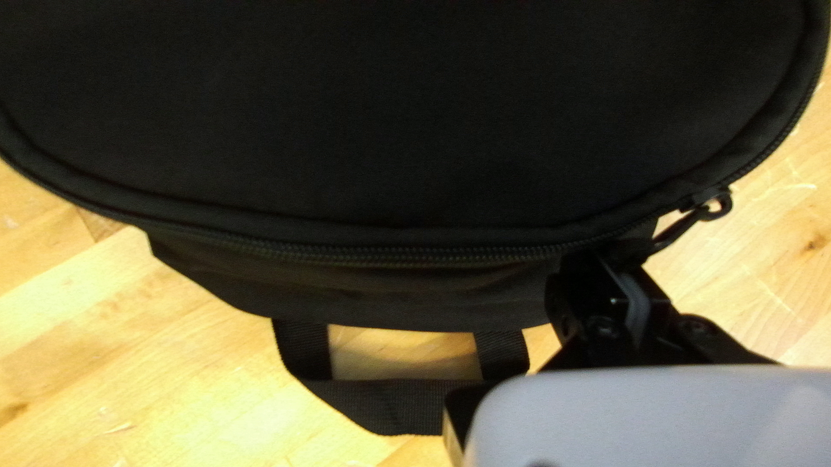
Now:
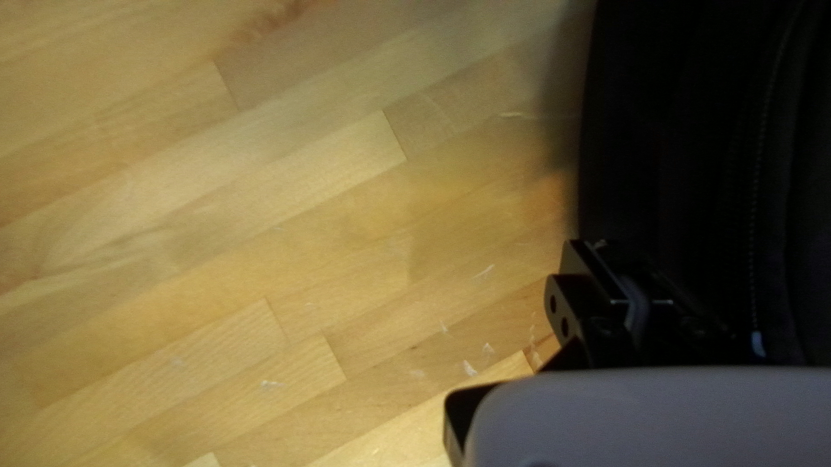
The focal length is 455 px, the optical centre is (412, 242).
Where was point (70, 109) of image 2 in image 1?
out of view
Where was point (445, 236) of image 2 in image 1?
out of view
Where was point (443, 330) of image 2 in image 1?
out of view
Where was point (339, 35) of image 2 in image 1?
out of view
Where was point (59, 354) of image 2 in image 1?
out of view
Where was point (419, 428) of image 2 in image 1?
out of view
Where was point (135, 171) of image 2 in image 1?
out of view
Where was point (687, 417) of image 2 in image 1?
on the gripper
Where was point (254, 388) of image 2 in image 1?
out of view
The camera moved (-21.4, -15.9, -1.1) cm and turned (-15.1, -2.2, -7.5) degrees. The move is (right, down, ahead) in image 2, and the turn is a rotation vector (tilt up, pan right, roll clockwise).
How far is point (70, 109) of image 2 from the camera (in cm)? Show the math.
Same point in image 1: out of view, so can't triangulate
Depth by eye: about 21.2 cm
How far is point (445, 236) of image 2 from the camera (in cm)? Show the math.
Same point in image 1: out of view, so can't triangulate
Depth by eye: about 22.9 cm
